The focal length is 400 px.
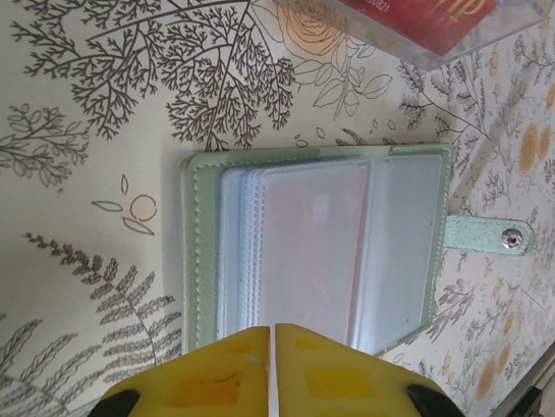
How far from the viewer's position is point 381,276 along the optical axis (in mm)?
184

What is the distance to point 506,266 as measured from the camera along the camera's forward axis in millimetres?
335

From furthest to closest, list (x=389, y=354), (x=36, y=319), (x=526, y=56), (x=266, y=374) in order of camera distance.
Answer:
(x=526, y=56)
(x=389, y=354)
(x=36, y=319)
(x=266, y=374)

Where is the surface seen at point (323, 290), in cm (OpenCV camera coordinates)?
(1.7, 3.0, 14.8)

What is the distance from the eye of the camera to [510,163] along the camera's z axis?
293 millimetres

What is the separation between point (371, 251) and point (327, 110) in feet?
0.210

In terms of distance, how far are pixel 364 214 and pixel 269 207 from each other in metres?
0.054

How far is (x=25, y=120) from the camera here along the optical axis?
83mm

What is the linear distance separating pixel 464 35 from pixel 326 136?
75 millimetres

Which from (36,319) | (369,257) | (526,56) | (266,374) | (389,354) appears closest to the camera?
(266,374)

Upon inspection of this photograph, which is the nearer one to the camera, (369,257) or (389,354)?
(369,257)

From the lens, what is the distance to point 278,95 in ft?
0.427

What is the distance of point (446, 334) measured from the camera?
272mm

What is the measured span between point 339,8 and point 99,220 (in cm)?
10.1

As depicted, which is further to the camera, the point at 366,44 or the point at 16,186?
the point at 366,44

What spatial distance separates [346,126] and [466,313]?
20.5 centimetres

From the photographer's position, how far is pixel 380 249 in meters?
0.179

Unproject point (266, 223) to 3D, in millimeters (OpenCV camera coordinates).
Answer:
(-3, 5, 120)

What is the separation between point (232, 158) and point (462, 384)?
11.77 inches

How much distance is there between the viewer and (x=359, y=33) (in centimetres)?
14.7

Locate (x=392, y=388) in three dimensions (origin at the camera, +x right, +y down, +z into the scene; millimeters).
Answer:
(18, 29, 64)

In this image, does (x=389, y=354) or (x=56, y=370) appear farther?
(x=389, y=354)

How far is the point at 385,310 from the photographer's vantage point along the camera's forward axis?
193 millimetres
